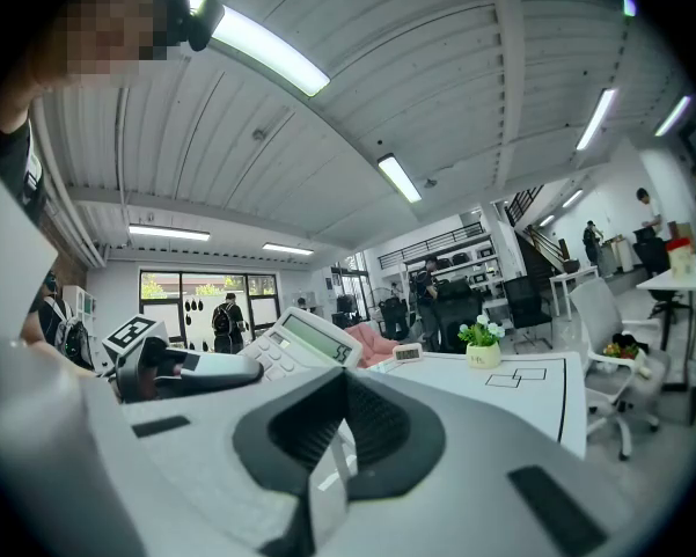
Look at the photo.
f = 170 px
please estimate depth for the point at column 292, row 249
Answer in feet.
11.6 ft
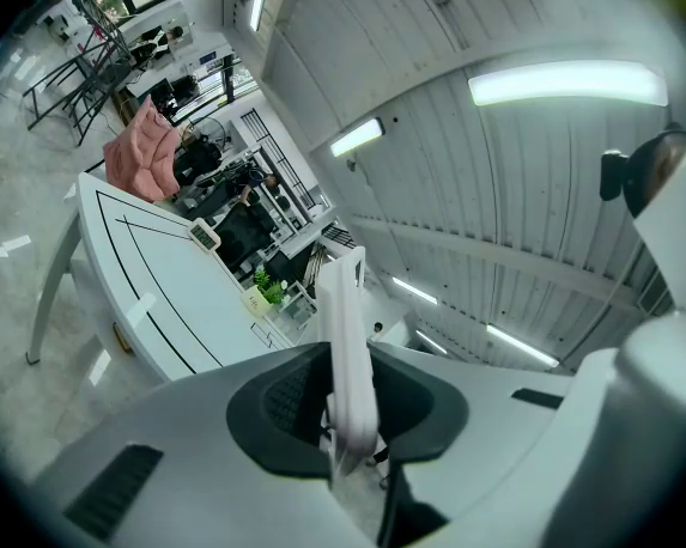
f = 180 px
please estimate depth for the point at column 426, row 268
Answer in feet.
11.5 ft
